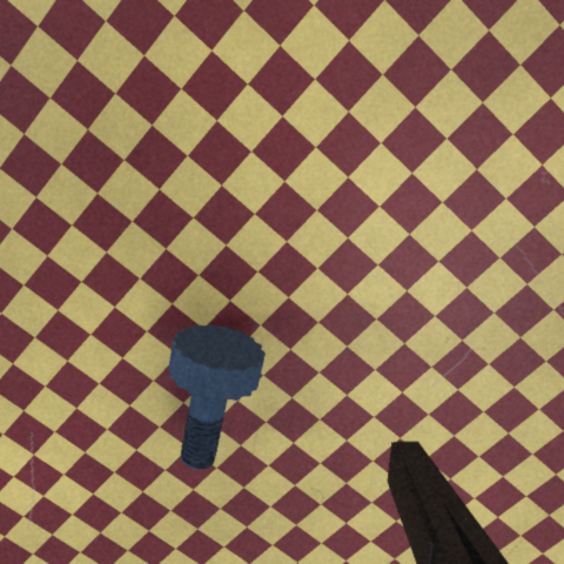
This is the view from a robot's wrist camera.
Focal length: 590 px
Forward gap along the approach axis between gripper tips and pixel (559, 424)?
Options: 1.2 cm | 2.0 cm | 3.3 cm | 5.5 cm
3.3 cm

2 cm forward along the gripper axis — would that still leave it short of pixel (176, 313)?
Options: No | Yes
Yes

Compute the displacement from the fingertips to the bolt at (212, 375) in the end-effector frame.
Right 0.6 cm; up 0.8 cm; forward 1.6 cm

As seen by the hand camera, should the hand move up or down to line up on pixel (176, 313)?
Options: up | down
up

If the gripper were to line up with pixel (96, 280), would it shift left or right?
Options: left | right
left

